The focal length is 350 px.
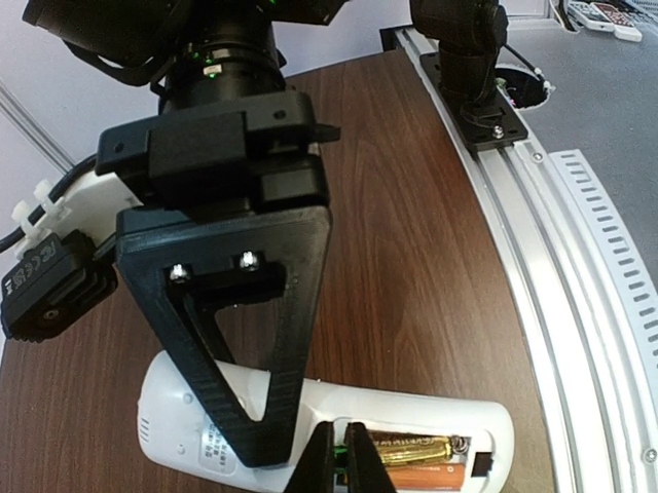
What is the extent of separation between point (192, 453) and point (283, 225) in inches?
3.19

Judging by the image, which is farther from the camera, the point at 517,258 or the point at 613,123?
the point at 613,123

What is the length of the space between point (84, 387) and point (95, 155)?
324mm

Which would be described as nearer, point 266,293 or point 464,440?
point 464,440

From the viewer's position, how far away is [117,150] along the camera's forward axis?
79mm

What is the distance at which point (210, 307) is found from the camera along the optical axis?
135 millimetres

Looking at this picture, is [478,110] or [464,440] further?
[478,110]

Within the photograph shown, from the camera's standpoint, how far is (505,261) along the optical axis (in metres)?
0.25

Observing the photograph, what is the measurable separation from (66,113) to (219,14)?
2.144 feet

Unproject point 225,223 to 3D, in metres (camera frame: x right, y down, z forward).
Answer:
(-0.031, -0.009, 0.093)

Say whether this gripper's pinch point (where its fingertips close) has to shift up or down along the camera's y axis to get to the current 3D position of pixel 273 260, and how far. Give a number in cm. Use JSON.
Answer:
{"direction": "up", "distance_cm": 5.2}

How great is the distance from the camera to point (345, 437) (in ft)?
0.31

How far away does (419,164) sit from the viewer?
0.32m

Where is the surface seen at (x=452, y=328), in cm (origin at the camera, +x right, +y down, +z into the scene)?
(8.4, 5.2, 23.9)

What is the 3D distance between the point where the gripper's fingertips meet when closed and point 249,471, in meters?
0.04

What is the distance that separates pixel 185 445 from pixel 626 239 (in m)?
0.33

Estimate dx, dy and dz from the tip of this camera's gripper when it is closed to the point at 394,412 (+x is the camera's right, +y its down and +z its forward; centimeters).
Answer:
(1.8, -0.1, 1.4)

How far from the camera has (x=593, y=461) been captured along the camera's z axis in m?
0.16

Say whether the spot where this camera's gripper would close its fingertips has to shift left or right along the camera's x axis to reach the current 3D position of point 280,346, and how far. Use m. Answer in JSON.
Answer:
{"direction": "left", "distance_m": 0.018}

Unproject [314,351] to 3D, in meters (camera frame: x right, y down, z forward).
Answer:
(-0.018, 0.072, 0.257)

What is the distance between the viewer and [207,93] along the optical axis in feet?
0.36

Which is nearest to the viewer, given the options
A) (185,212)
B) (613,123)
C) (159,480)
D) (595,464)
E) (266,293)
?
(185,212)

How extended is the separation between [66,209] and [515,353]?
0.27 m

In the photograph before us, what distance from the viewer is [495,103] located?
32.2 cm

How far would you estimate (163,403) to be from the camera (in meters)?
0.10

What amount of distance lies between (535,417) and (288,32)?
57.1 cm

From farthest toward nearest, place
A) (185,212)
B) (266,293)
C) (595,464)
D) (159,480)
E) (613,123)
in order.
(613,123) → (159,480) → (595,464) → (266,293) → (185,212)
